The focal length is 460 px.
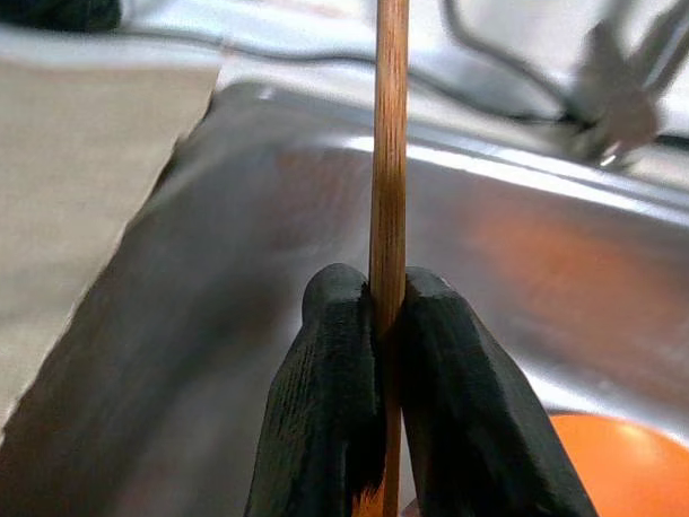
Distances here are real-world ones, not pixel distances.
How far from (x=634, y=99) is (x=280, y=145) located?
196 millimetres

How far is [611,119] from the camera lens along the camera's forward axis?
0.24 meters

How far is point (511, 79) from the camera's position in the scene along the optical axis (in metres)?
0.33

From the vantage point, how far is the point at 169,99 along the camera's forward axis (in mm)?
255

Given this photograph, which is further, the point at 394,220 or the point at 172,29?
the point at 172,29

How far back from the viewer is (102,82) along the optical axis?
263mm

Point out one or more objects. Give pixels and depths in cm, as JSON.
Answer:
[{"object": "wooden chopstick", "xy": [390, 130], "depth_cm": 8.8}]

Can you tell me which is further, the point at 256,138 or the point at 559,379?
the point at 559,379

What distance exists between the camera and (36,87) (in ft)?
0.83

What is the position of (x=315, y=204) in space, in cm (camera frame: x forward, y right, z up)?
(29.6, -1.9, 3.5)

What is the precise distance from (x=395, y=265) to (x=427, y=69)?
29.6 cm

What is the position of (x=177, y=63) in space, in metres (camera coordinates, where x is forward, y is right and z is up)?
(0.307, -0.116, 0.135)

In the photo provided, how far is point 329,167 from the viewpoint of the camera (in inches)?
11.15

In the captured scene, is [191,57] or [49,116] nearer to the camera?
[49,116]

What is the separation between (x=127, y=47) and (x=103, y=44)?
0.68 inches

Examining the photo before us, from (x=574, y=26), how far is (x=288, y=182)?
224mm

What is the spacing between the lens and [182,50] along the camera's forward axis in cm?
32.9

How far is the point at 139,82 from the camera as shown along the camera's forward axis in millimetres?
268
